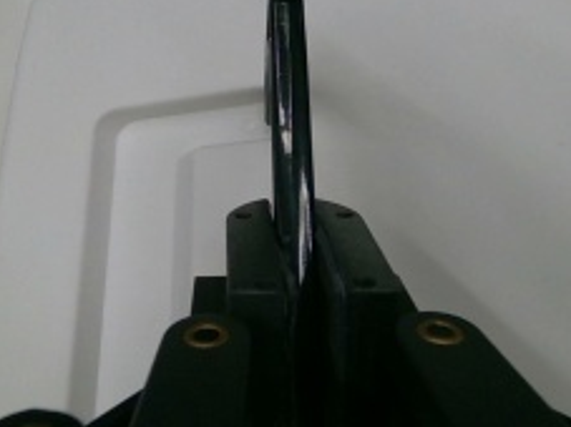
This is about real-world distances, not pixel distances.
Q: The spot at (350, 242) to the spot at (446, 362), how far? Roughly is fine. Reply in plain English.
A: Best guess: 3 cm.
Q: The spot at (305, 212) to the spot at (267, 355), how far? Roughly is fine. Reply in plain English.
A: Best guess: 3 cm.
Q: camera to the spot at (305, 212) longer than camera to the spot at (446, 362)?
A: Yep
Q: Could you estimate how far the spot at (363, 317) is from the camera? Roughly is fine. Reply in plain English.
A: Looks like 8 cm.
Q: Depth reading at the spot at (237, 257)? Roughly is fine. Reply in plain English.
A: Depth: 9 cm.
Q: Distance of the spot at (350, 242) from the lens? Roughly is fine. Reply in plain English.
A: 9 cm from the camera.
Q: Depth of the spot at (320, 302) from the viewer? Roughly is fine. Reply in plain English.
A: That's 9 cm.
